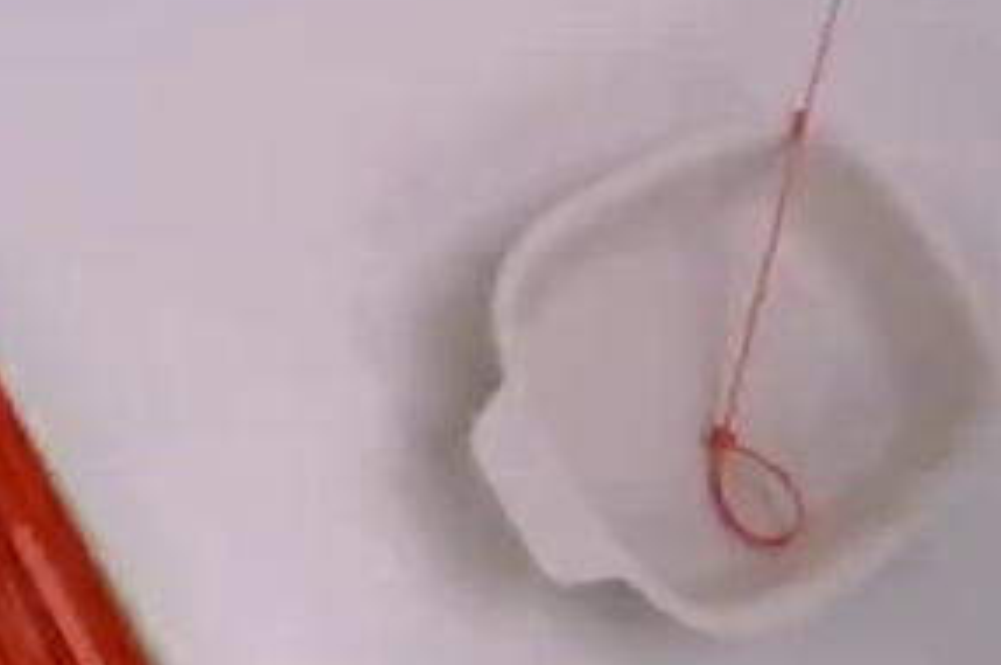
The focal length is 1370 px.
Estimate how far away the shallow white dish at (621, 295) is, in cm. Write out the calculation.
Physical span ≈ 15.2 cm
Edges: (599, 182), (856, 582)
Apparent span = √((856 − 599)² + (582 − 182)²) = 475 px
Depth = focal length × physical span / apparent span = 1370 × 15.2 / 475 = 43.8 cm
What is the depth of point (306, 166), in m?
0.451
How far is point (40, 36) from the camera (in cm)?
43.3
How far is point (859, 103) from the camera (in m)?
0.554
